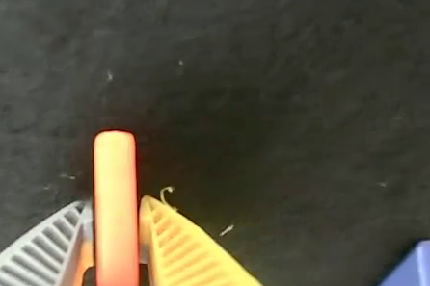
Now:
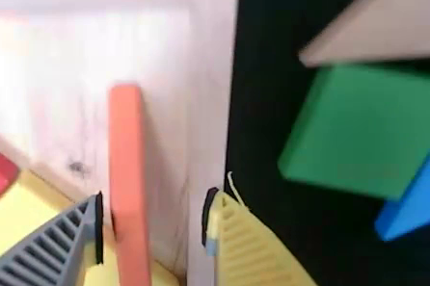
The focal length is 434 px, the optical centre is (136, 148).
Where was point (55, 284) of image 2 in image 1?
on the gripper
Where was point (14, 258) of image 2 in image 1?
on the gripper
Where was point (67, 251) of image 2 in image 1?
on the gripper
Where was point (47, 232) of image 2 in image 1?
on the gripper
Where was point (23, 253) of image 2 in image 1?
on the gripper
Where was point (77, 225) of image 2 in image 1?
on the gripper
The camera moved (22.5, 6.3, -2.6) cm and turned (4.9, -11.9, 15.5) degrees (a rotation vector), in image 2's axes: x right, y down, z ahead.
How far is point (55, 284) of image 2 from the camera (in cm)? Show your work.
In image 1: it moves with the camera, so can't triangulate
Depth: about 9.4 cm
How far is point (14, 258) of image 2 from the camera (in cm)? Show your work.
In image 1: it moves with the camera, so can't triangulate
Depth: about 9.9 cm
